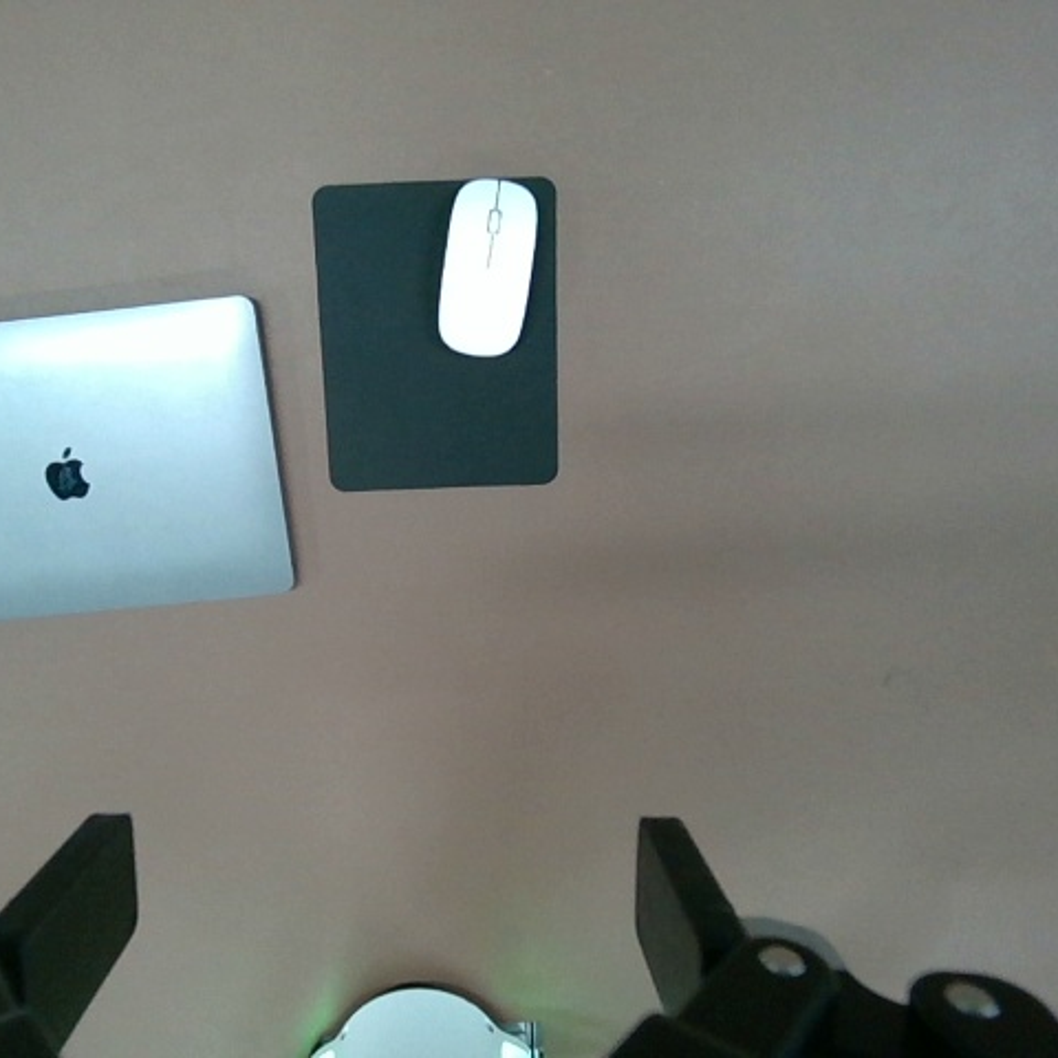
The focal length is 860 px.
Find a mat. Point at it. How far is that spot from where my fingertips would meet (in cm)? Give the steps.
Where the fingertips would meet: pixel (385, 861), depth ≈ 16.4 cm
Mat: pixel (433, 373), depth ≈ 59.9 cm
Ahead = object depth − fingertip depth = 59.9 − 16.4 = 43.5 cm
Right of the fingertips ≈ 0.6 cm
Down from the fingertips ≈ -17.8 cm
Total distance = √(ahead² + right² + down²) = √(43.5² + 0.6² + (-17.8)²) = 47.0 cm
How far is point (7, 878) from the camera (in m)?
0.692
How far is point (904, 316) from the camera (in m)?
0.595
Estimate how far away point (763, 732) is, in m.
0.669
